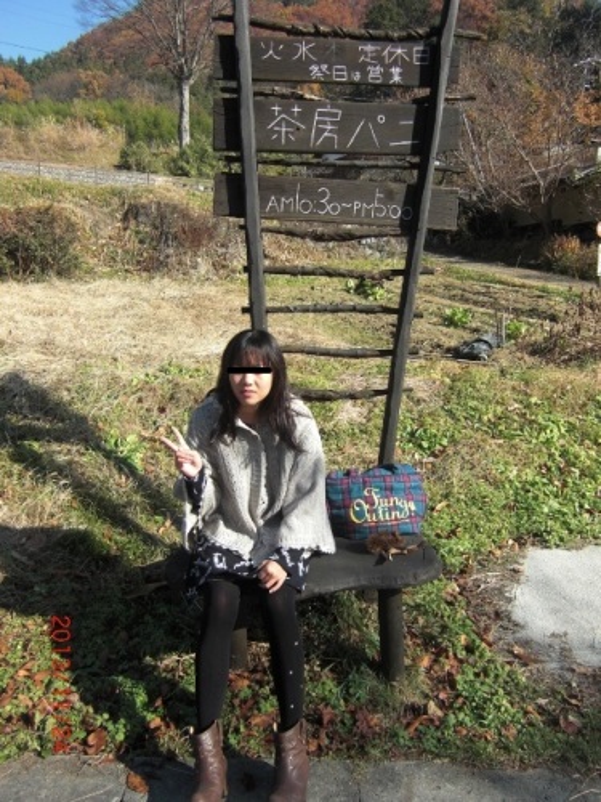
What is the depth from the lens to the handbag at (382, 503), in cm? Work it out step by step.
Edge pixels: (326, 502), (426, 502)
True size across the line of sight: about 34.8 cm
Size in pixels = 426 - 326 = 100 px
Focal length: about 650 px
Depth = focal length * true size / size in pixels = 650 * 34.8 / 100 = 226.2 cm
